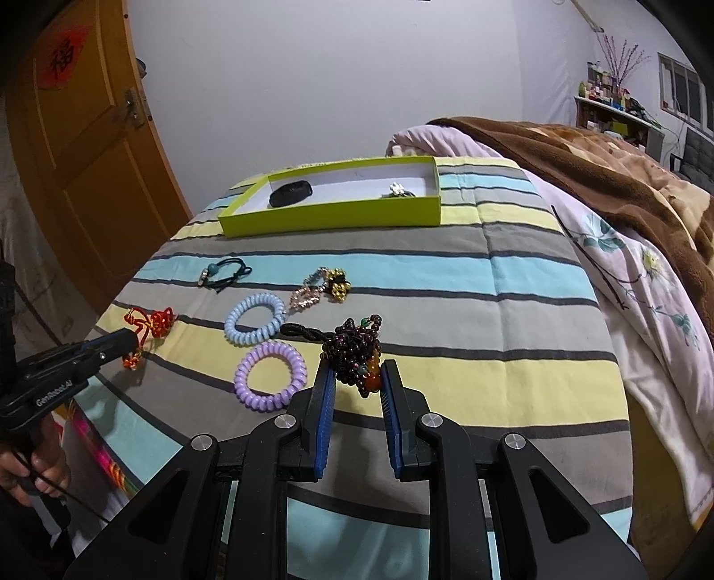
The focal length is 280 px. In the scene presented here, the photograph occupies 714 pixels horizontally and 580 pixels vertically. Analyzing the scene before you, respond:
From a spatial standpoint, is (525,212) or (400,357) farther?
(525,212)

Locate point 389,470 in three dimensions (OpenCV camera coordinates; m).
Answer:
(0.018, 0.087, 0.120)

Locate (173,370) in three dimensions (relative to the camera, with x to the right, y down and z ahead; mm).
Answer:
(-154, 60, 191)

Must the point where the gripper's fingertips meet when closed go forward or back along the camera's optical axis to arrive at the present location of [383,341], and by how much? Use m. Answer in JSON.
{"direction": "forward", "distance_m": 0.053}

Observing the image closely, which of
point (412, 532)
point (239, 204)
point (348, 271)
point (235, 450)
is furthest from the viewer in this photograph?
point (239, 204)

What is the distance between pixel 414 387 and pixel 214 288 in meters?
0.223

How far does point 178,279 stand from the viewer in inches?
11.68

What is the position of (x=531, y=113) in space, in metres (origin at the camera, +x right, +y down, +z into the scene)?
(1.193, -1.260, 1.245)

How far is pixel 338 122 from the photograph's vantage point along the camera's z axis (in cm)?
115.6

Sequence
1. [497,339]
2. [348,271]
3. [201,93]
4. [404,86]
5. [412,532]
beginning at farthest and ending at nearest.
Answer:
[404,86]
[201,93]
[348,271]
[497,339]
[412,532]

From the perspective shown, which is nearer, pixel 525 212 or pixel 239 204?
pixel 525 212

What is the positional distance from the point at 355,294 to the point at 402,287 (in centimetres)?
3.8

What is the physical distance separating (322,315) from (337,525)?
0.147 meters

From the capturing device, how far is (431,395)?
0.148m

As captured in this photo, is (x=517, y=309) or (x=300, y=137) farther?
(x=300, y=137)

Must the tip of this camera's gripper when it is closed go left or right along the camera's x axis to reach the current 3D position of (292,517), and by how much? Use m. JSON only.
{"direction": "left", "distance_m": 0.033}

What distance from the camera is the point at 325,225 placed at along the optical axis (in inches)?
11.68

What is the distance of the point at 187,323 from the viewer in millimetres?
233

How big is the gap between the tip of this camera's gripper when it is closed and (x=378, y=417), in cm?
3.5

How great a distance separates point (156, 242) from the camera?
1.004 metres

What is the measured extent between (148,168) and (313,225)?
3.320 feet

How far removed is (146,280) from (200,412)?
27.4 cm

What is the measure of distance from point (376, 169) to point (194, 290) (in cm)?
30.3

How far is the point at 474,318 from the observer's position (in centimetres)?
18.0

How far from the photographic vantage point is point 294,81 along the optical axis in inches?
38.14

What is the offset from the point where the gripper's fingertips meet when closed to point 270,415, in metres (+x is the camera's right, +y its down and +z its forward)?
(-0.053, 0.034, 0.024)

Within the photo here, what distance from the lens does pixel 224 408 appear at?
160mm
